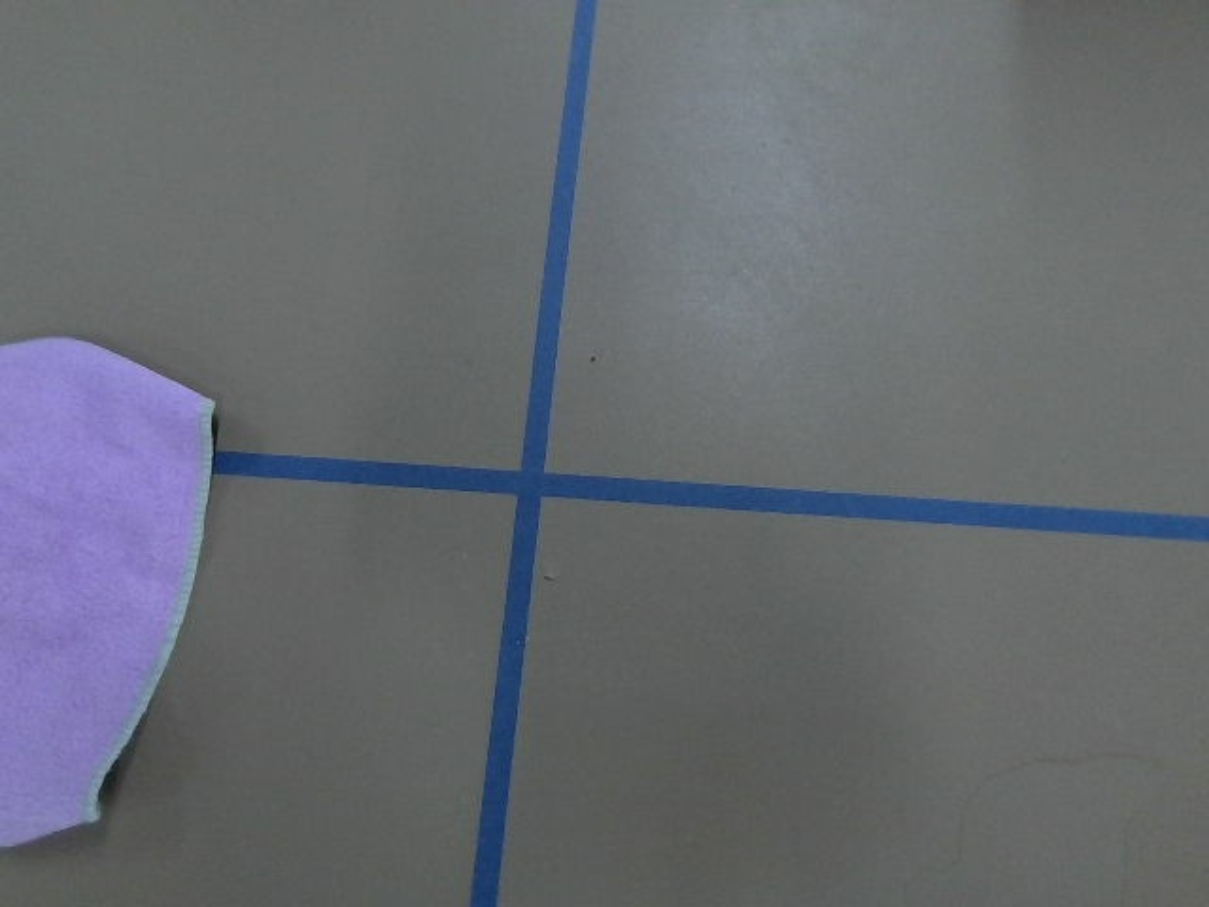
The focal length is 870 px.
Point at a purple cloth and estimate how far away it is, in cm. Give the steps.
Pixel: (102, 439)
Edge pixels: (106, 352), (106, 771)
Size in pixels = 771 − 352 = 419 px
Actual size ≈ 16.7 cm
Distance from the camera = focal length × actual size / size in pixels = 870 × 16.7 / 419 = 34.7 cm
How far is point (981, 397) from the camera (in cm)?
36.4
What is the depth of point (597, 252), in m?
0.388
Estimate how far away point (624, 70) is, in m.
0.412
